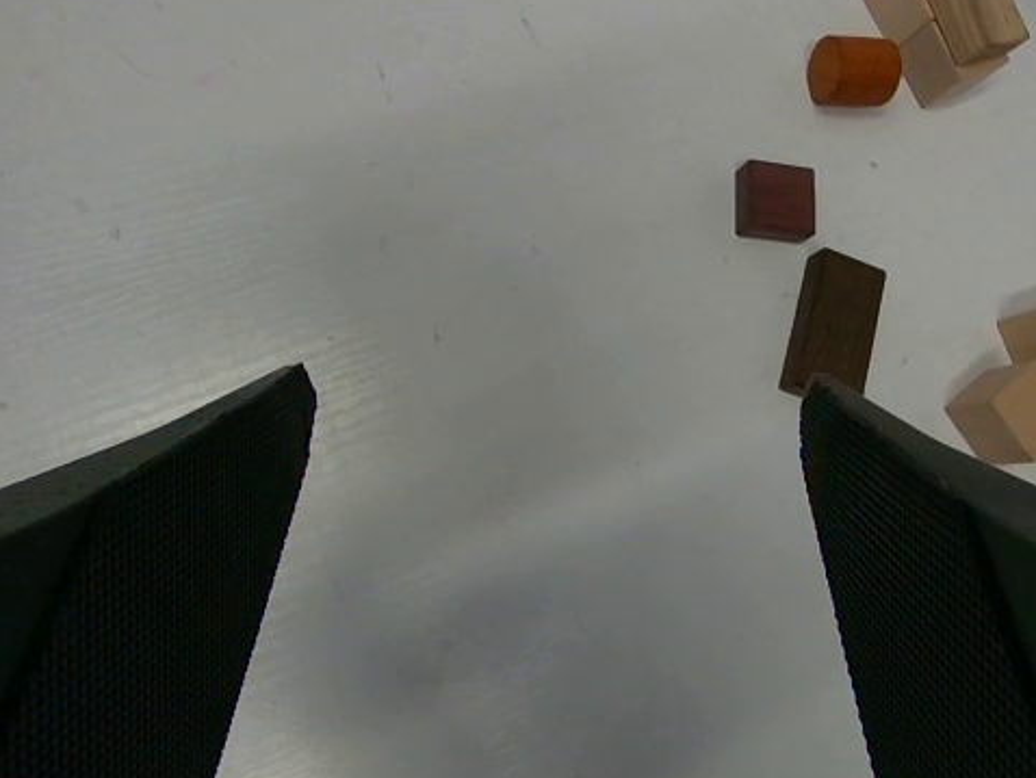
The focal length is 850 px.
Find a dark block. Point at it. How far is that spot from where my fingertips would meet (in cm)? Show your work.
Where the fingertips would meet: pixel (550, 388), depth: about 14.9 cm
Dark block: pixel (839, 293), depth: about 33.8 cm
Ahead = object depth - fingertip depth = 33.8 - 14.9 = 18.9 cm
Right of the fingertips: about 10.8 cm
Down from the fingertips: about -1.5 cm
Total distance = sqrt(ahead^2 + right^2 + down^2) = sqrt(18.9^2 + 10.8^2 + (-1.5)^2) = 21.8 cm
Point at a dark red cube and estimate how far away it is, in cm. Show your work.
Pixel: (772, 189)
Edges: (735, 201), (816, 201)
Apparent span = 816 - 735 = 81 px
Real span: about 3.3 cm
Depth = focal length * real span / apparent span = 850 * 3.3 / 81 = 34.6 cm
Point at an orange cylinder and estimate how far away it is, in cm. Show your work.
Pixel: (855, 70)
Edges: (809, 71), (900, 71)
Apparent span = 900 - 809 = 91 px
Real span: about 3.7 cm
Depth = focal length * real span / apparent span = 850 * 3.7 / 91 = 34.6 cm
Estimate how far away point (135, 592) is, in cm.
9.3
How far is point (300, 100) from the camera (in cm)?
31.6
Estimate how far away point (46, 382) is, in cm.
27.3
